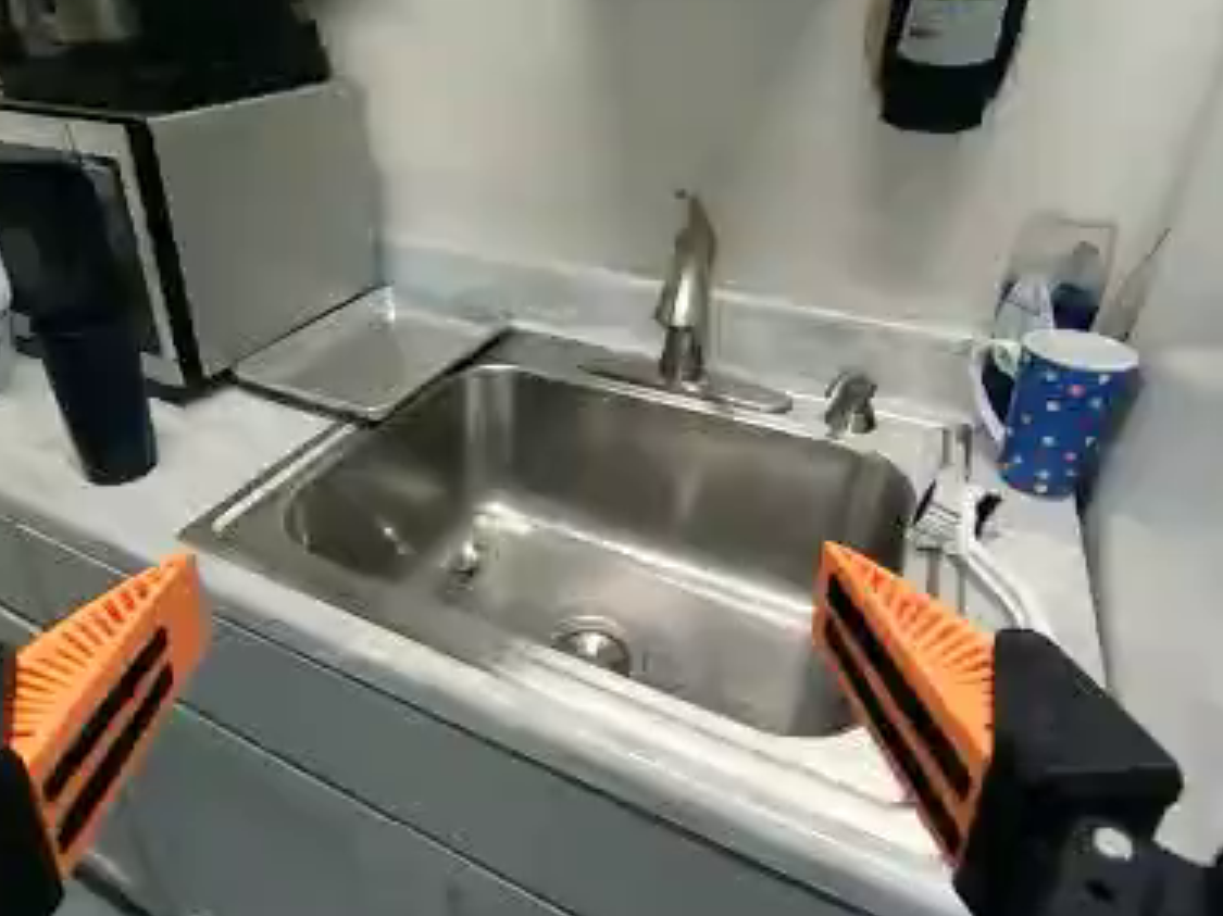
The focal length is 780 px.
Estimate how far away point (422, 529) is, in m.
0.960
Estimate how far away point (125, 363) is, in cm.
70.5
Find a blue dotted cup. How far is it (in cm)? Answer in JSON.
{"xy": [1077, 376], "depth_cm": 66.5}
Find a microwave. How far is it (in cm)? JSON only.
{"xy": [223, 220], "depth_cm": 86.5}
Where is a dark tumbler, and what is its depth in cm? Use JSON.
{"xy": [86, 350], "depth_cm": 67.9}
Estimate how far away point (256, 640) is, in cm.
63.9
